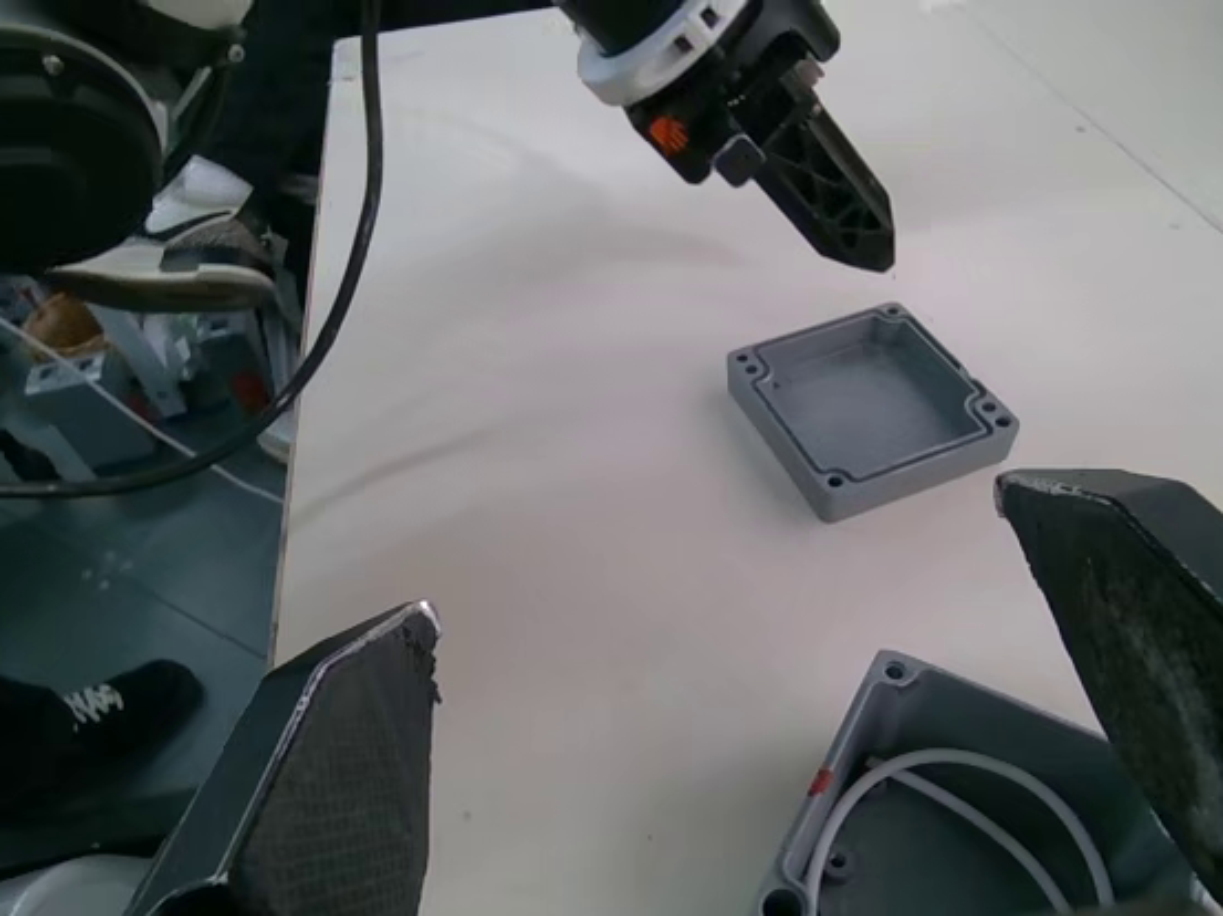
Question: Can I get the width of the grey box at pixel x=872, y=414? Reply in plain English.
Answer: It's about 7.1 centimeters across.

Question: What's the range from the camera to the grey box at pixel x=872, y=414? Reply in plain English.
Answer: 30.2 centimeters or so.

